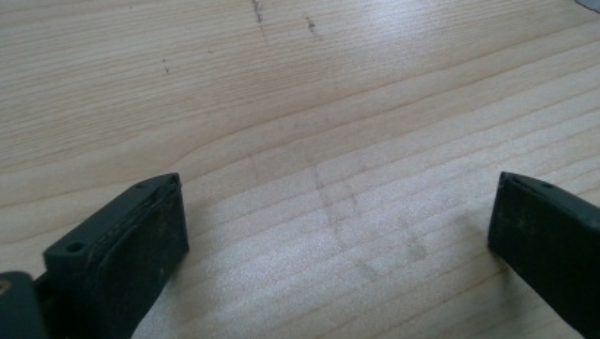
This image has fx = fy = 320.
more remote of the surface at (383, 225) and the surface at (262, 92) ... The surface at (262, 92)
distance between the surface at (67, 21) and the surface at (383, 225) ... 6.2 inches
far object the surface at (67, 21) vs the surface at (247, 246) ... The surface at (67, 21)
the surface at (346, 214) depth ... 3.9 inches
